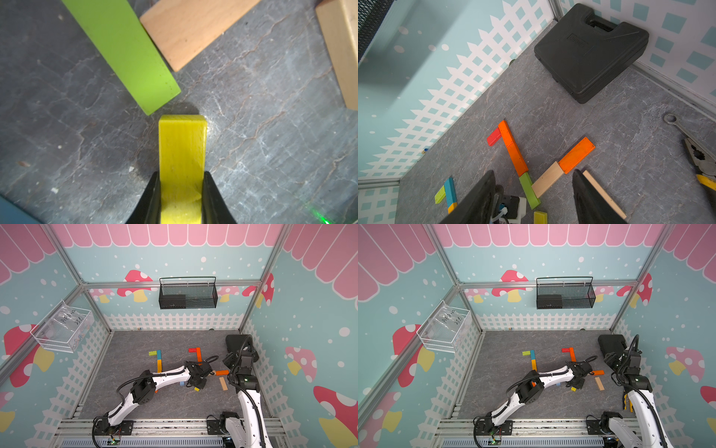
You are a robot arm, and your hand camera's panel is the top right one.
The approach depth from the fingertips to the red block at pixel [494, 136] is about 0.286 m.
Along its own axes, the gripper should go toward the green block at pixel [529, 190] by 0.013 m to the left and 0.231 m down.
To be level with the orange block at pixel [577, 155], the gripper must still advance 0.152 m.
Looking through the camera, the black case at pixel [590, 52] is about 0.304 m away.
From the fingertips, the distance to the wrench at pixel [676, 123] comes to 0.297 m.
